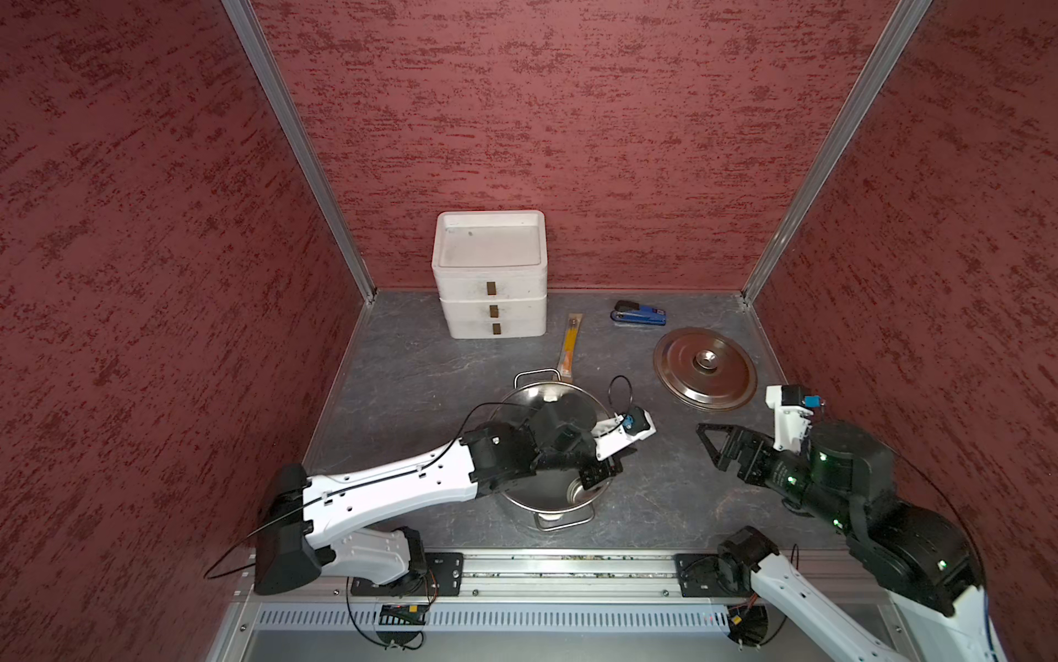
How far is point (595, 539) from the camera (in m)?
0.799
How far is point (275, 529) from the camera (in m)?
0.444
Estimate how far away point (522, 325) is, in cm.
108.3
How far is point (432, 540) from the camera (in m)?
0.794
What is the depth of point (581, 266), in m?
1.200
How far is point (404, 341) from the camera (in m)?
1.113
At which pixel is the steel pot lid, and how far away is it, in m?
(706, 369), 1.038 m
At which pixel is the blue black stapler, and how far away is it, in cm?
(627, 311), 118.6 cm
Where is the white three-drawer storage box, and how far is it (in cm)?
(490, 268), 93.1 cm
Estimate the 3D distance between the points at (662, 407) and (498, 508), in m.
0.454
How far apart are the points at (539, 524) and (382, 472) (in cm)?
32.4
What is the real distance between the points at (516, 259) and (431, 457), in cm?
58.9
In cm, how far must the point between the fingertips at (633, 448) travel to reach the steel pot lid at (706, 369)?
48.2
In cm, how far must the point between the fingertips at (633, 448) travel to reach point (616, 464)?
9.5
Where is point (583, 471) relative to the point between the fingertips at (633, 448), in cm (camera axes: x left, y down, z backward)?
8.8, 1.9, 5.2
